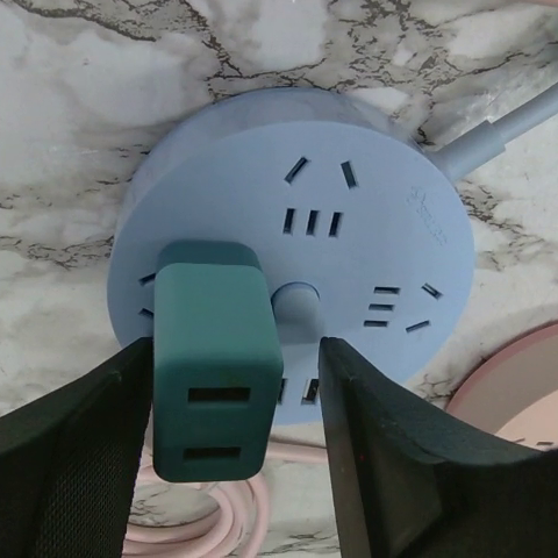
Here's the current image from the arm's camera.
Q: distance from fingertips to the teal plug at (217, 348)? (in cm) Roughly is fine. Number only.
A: 5
